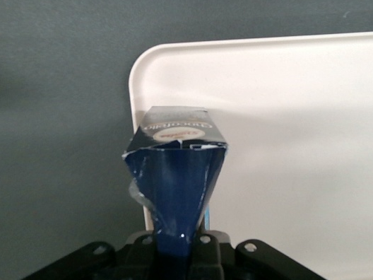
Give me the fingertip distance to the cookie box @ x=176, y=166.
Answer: 6.6 centimeters
